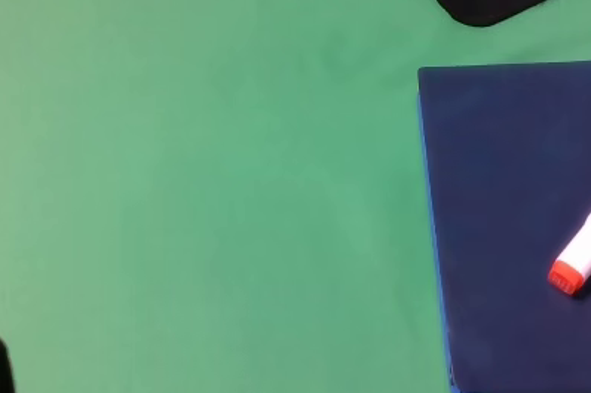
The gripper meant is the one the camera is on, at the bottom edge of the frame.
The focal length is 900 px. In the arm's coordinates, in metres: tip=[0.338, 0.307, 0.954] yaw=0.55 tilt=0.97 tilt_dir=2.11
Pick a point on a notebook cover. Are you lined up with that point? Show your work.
Notebook cover: pixel (527, 143)
Where the gripper would land if lowered vertically: below the image
Gap right in the image ≈ 0.079 m
Gap up in the image ≈ 0.187 m
Image right, in the arm's axes = (cos(yaw), sin(yaw)) = (cos(0.55), sin(0.55)) = (0.853, 0.523)
Image up, in the arm's axes = (-sin(yaw), cos(yaw)) = (-0.523, 0.853)
Move = gap right × image right + gap up × image up = 0.079 × (0.853, 0.523) + 0.187 × (-0.523, 0.853) = (-0.030, 0.201) m
Goal = tip + move = (0.338, 0.307) + (-0.030, 0.201) = (0.308, 0.508) m
Distance to move = √((-0.030)² + 0.201²) = 0.203 m
Lined up (within 0.02 m)? 0.203 ≥ 0.02, so no
